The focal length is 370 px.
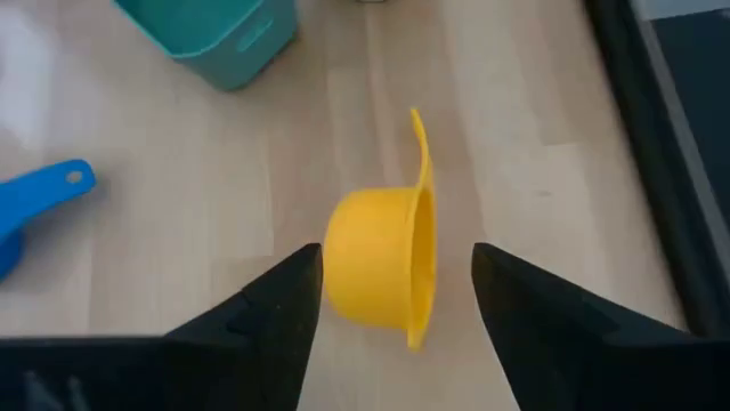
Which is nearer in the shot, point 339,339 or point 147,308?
point 339,339

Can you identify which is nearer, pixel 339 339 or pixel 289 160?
pixel 339 339

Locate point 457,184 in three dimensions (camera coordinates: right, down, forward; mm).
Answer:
(58, -14, 227)

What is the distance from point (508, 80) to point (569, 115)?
45 millimetres

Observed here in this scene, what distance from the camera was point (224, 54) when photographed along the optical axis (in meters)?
0.23

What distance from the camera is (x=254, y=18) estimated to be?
0.23m

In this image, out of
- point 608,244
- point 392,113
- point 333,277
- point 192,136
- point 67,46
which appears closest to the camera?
point 333,277

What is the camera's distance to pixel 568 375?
2.55 inches

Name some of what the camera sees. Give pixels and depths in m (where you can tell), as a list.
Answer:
- teal basket (217, 33)
- yellow measuring cup (367, 265): 0.154 m

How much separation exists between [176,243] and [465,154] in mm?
206

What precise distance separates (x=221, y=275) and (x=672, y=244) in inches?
10.52

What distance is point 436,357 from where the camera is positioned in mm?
201

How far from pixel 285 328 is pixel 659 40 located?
0.28 metres

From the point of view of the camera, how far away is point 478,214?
22.0cm

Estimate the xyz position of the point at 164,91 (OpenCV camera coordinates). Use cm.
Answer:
(-15.8, -9.1, 29.2)

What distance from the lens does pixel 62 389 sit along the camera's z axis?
0.114ft

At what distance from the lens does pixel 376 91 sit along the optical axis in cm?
25.3

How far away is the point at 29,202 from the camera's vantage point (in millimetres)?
248
